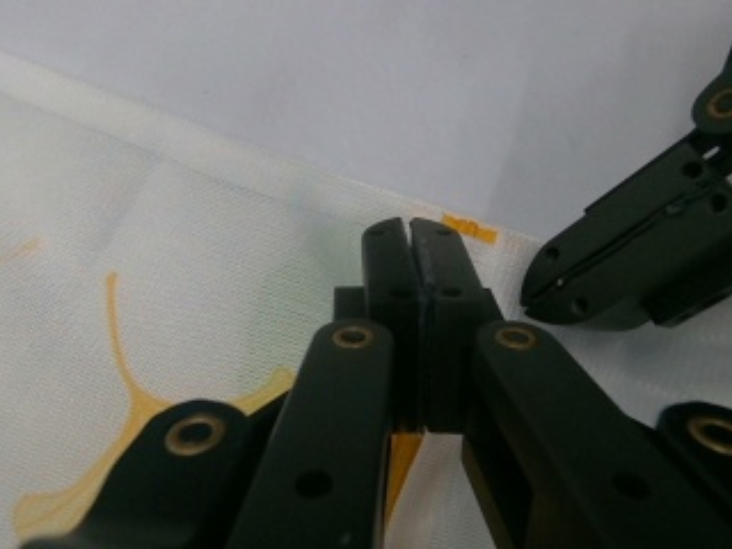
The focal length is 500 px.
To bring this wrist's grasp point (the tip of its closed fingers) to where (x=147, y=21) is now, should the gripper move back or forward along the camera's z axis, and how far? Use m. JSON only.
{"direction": "forward", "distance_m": 0.026}

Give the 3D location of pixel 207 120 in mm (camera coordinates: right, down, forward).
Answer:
(-40, -39, 125)

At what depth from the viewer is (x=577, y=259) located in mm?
91

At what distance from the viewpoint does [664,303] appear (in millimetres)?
86

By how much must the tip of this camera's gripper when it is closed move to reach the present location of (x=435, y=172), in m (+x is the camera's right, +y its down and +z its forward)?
(0.005, -0.027, 0.008)

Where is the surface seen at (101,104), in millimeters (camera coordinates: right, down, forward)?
(-67, -43, 127)

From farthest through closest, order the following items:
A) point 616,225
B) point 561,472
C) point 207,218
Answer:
point 207,218, point 616,225, point 561,472

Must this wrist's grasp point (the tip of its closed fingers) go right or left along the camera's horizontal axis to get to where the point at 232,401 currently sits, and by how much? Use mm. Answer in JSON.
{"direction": "left", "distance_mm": 38}

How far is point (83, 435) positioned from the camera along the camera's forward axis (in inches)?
3.84

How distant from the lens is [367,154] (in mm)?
121

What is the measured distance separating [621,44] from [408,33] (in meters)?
0.058

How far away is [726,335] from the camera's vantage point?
0.104 m

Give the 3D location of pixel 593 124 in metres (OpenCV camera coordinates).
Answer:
(0.058, -0.038, 0.125)

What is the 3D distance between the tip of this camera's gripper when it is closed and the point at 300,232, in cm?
2.9

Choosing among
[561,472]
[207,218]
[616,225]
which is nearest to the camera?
[561,472]

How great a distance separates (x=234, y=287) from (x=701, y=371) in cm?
10.0

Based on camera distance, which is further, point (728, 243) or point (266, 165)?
point (266, 165)

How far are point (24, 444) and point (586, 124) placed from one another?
14.5cm

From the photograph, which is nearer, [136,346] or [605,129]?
[136,346]

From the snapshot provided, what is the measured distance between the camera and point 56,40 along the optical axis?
0.443 ft

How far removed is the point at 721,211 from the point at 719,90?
23 millimetres

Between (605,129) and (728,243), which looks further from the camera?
(605,129)

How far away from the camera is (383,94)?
12.8 centimetres

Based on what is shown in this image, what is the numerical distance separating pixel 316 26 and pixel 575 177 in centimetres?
8.0

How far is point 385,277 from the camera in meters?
0.073

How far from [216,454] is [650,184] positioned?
0.260 feet

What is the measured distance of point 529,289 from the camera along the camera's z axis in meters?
0.097
